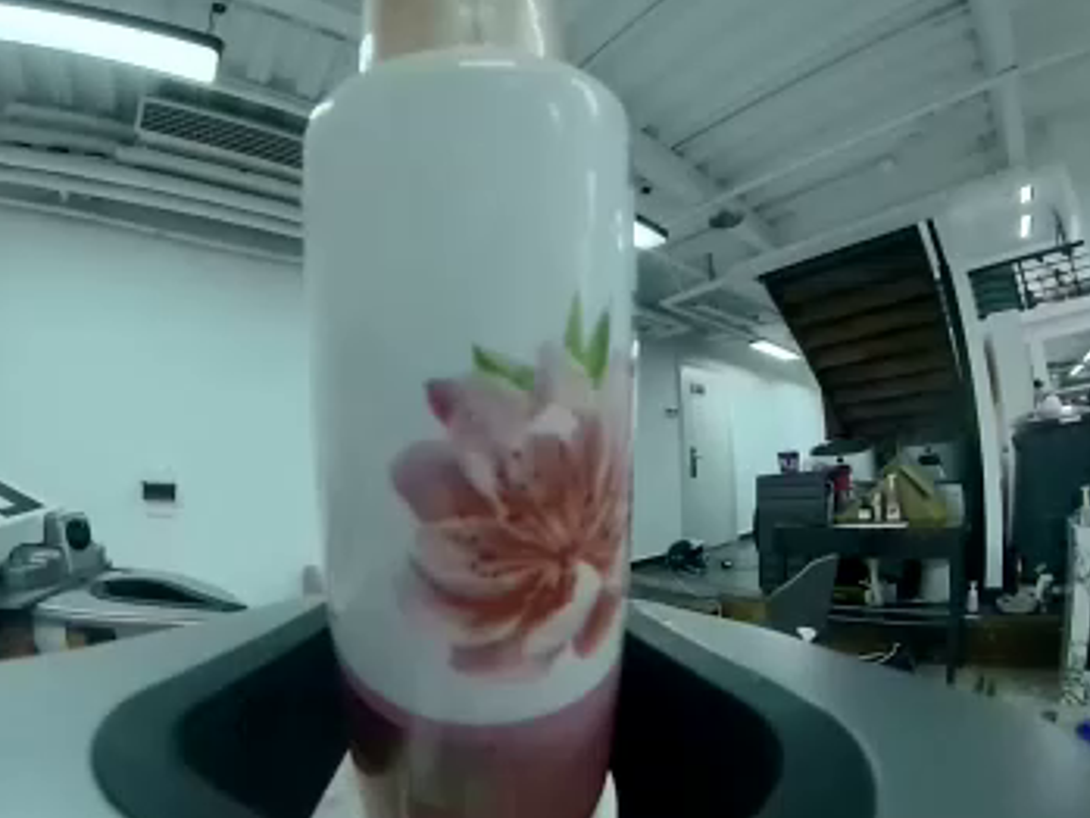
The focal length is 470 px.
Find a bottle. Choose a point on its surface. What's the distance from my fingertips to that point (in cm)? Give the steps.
Where the fingertips would meet: pixel (456, 599), depth ≈ 10.7 cm
Bottle: pixel (466, 170), depth ≈ 7.0 cm
Ahead = object depth - fingertip depth = 7.0 - 10.7 = -3.7 cm
Right of the fingertips ≈ 0.4 cm
Down from the fingertips ≈ -8.5 cm
Total distance = sqrt(ahead^2 + right^2 + down^2) = sqrt((-3.7)^2 + 0.4^2 + (-8.5)^2) = 9.3 cm
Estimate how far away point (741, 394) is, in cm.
558.7
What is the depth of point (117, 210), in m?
2.188
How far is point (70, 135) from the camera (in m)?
1.776
